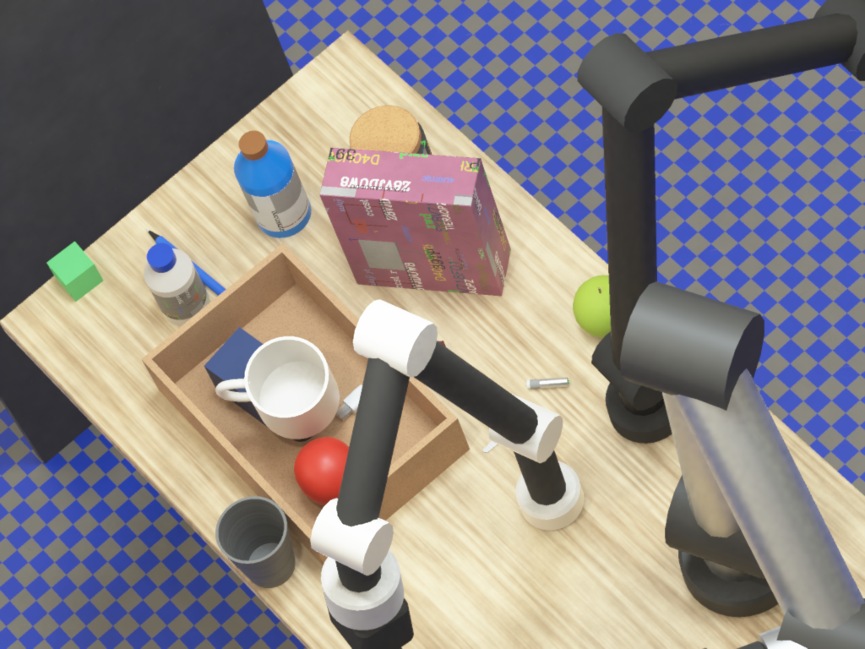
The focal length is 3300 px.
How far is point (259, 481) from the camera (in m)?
3.455
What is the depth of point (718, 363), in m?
2.932
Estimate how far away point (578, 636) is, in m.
3.389
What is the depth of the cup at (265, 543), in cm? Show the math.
Actual size: about 9.9 cm
Endpoints: (228, 506), (292, 571)
Size in the image = sqrt((292 - 228)^2 + (571 - 506)^2) = 91 px
Depth = focal length * actual size / size in the image = 3300 * 9.9 / 91 = 359.0 cm
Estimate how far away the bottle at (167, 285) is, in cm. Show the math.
Actual size: about 5.4 cm
Endpoints: (152, 294), (195, 270)
Size in the image = sqrt((195 - 152)^2 + (294 - 270)^2) = 49 px
Depth = focal length * actual size / size in the image = 3300 * 5.4 / 49 = 363.7 cm
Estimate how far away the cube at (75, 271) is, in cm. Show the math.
Actual size: about 5.4 cm
Endpoints: (61, 252), (90, 291)
Size in the image = sqrt((90 - 61)^2 + (291 - 252)^2) = 49 px
Depth = focal length * actual size / size in the image = 3300 * 5.4 / 49 = 363.7 cm
